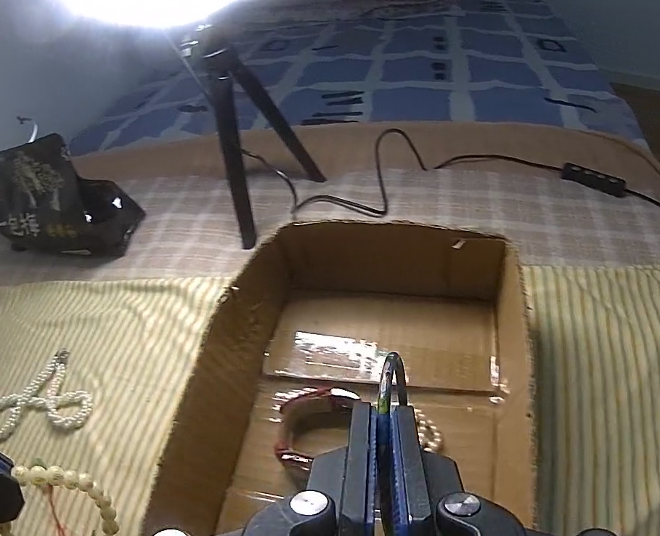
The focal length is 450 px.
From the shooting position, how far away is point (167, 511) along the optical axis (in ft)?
0.634

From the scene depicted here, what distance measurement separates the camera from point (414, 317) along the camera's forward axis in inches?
12.13

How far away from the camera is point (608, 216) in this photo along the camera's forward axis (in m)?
0.356

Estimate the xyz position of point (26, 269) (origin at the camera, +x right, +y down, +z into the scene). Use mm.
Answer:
(-373, -5, 456)

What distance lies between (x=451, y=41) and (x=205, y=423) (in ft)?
2.765

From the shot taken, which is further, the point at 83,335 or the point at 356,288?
the point at 83,335

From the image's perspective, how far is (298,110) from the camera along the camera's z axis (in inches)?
24.89

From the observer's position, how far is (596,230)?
0.347m

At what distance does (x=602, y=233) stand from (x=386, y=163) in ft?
0.756

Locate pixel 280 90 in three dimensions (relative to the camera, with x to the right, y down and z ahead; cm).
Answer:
(-8.6, -29.5, 70.1)

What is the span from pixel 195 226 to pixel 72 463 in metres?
0.260

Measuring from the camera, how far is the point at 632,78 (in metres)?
1.282

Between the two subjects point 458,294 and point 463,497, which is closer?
point 463,497

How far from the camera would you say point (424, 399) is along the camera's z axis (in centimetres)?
26.4

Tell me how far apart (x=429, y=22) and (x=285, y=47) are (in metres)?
0.334

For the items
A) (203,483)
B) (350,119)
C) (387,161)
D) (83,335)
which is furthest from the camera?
(350,119)

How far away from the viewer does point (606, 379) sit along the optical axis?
24.5cm

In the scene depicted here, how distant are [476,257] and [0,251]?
604 mm

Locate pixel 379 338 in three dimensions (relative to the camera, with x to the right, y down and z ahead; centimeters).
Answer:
(3.3, 4.8, 30.1)

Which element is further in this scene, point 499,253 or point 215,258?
point 215,258

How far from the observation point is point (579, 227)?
353 mm

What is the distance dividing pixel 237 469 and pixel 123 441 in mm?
97

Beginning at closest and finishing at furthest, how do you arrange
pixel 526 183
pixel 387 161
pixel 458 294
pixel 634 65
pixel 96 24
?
pixel 458 294
pixel 526 183
pixel 387 161
pixel 96 24
pixel 634 65
